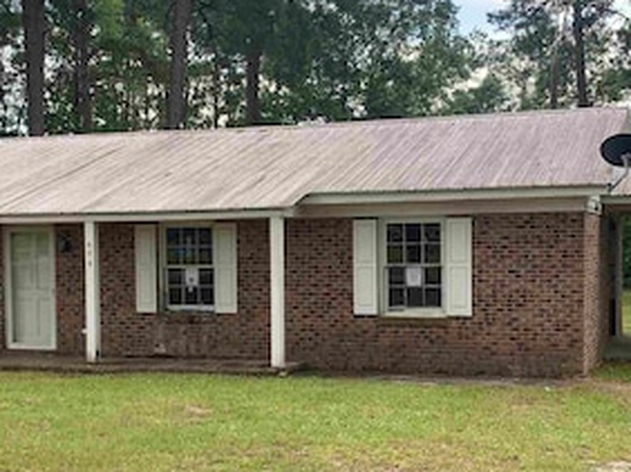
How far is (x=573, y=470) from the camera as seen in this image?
23.1ft

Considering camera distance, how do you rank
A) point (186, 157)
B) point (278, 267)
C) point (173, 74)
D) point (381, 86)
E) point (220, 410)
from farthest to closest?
point (381, 86) → point (173, 74) → point (186, 157) → point (278, 267) → point (220, 410)

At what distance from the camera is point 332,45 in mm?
31722

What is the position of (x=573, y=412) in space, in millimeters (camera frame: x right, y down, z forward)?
(2444, 1680, 9647)

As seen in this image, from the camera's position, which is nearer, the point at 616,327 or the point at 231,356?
the point at 231,356

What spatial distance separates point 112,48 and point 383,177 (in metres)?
23.7

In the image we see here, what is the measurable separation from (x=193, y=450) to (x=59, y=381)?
4.93 m

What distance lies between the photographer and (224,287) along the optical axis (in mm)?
13789

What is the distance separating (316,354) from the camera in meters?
13.3

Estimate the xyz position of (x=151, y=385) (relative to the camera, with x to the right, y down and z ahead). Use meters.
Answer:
(-1.90, 1.73, 11.54)

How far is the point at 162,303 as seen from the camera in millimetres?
14119

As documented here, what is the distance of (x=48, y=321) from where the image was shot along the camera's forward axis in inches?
583

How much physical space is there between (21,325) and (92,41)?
72.0ft

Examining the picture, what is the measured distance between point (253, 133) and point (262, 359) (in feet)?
16.5

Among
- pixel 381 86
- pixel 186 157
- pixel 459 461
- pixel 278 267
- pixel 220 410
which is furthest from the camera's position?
pixel 381 86

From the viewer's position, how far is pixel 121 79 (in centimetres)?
3815

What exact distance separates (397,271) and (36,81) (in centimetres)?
1679

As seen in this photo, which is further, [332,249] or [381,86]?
[381,86]

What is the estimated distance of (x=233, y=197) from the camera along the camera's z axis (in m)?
13.0

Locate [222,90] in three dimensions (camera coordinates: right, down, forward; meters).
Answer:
(-3.79, -5.88, 41.14)

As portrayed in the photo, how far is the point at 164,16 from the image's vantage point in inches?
1247

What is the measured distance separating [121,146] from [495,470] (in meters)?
11.8
